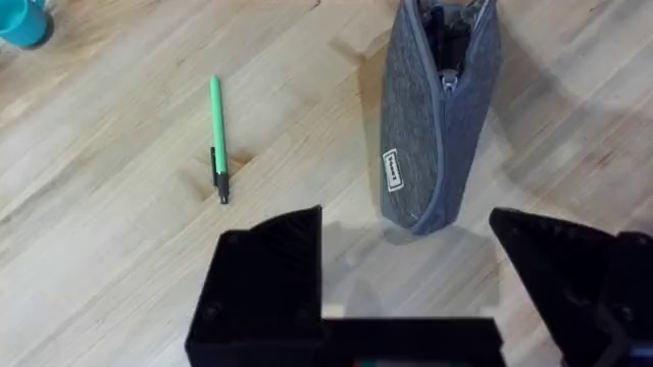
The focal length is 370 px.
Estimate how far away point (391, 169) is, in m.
0.344
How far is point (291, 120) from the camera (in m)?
0.405
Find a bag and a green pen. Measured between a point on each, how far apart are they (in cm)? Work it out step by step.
Bag: at (439, 134), depth ≈ 29.6 cm
Green pen: at (216, 134), depth ≈ 40.0 cm
Gap in the image plane ≈ 20.8 cm
Depth gap = 40.0 - 29.6 = 10.4 cm
Distance = √(gap in the image plane² + depth gap²) = √(20.8² + 10.4²) = 23.3 cm
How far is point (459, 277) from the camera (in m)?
0.362
